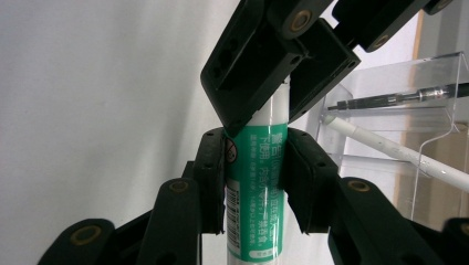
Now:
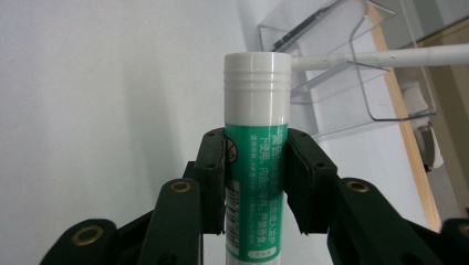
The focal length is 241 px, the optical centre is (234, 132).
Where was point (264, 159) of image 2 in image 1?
moved
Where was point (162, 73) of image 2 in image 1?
hidden
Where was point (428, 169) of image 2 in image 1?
hidden
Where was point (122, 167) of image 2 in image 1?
[177, 174]
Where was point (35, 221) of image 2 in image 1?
[89, 204]
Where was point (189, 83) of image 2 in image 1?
hidden
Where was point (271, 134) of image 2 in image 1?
moved
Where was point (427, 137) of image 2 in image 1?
hidden
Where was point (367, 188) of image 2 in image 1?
on the gripper
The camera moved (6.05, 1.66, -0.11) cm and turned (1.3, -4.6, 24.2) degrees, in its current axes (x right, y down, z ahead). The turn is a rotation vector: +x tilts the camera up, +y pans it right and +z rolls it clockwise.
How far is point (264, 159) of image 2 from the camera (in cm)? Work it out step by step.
Same point in image 1: it moved, so can't triangulate
Depth by eye ≈ 8.1 cm
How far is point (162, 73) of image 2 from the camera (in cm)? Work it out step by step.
Same point in image 1: hidden, so can't triangulate
Depth by eye ≈ 17.7 cm
